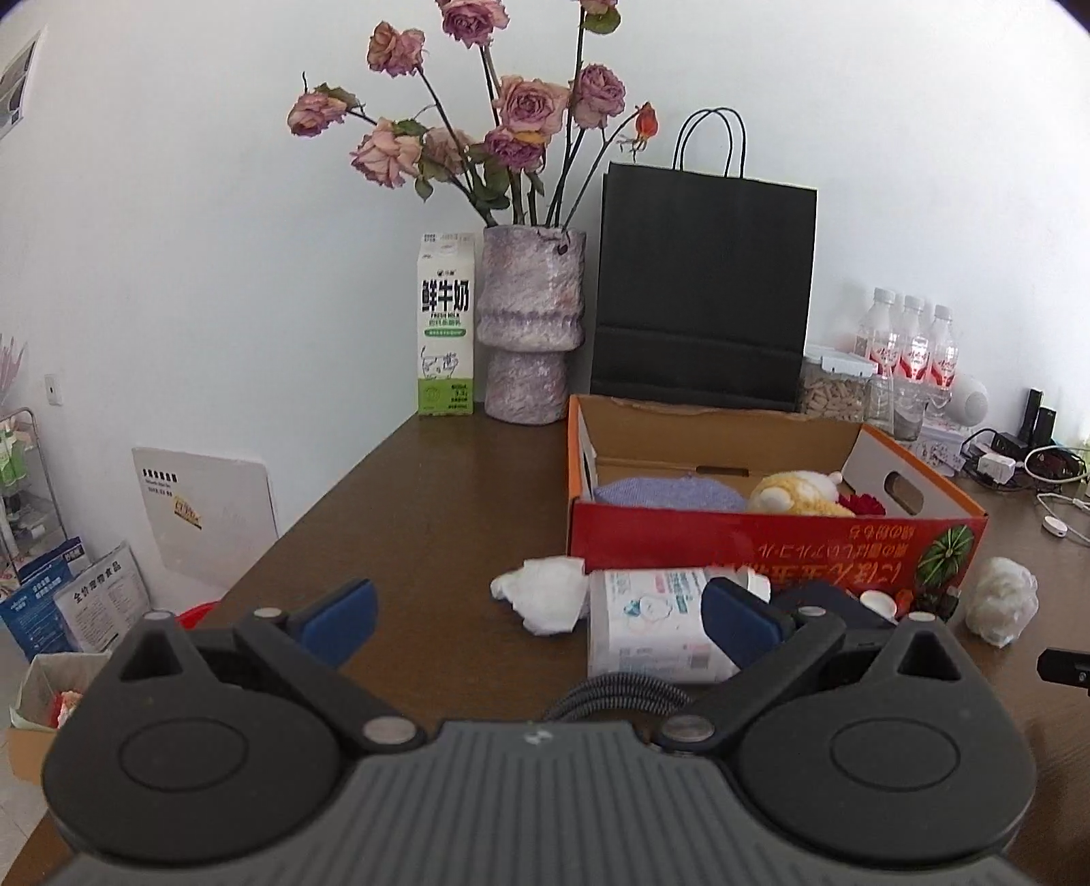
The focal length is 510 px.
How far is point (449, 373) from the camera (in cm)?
64.2
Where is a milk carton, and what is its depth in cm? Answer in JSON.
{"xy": [444, 321], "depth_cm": 61.7}
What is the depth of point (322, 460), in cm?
83.1
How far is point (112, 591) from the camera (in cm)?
93.7
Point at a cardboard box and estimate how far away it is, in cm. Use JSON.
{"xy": [925, 540], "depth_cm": 28.3}
